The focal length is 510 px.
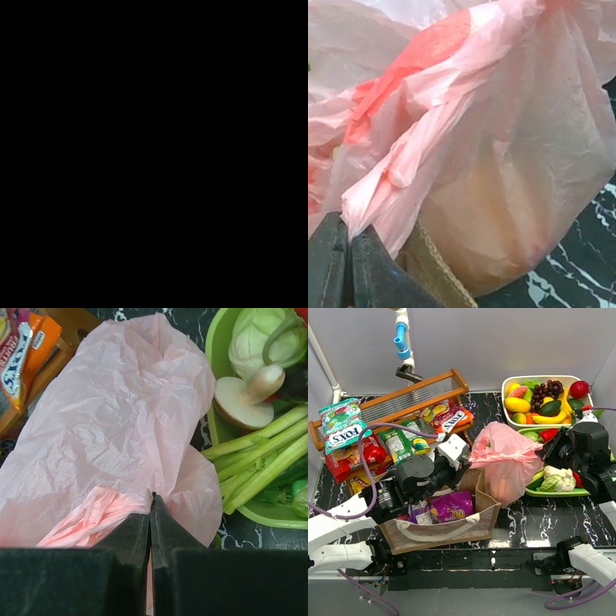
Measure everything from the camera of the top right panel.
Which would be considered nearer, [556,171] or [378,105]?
[378,105]

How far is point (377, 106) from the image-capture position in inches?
6.10

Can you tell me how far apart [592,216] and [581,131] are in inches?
10.60

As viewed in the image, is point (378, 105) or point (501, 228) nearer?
point (378, 105)

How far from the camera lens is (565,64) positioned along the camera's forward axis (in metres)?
0.23

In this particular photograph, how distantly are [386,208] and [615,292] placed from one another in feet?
1.25

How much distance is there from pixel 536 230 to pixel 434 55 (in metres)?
0.14

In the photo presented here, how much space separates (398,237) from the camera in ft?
0.45

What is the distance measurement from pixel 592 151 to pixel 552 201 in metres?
0.03

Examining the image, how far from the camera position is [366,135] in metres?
0.15

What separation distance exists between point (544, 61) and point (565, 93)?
0.02 metres

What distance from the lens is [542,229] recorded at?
27.1 centimetres

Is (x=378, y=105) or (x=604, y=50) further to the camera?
(x=604, y=50)

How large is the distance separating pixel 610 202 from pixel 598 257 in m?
0.06

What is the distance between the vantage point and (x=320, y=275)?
9.3 cm

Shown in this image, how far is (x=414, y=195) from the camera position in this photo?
0.14 metres

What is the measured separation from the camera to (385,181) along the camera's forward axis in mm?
139

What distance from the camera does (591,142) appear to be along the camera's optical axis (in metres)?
0.26

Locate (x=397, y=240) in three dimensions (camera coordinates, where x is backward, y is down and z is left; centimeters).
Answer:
(-13.7, 2.3, 1.8)

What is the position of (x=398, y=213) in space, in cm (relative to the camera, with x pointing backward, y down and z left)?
(-13.7, 1.6, 1.7)

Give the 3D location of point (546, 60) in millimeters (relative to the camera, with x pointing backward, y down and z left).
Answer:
(-224, -39, -34)
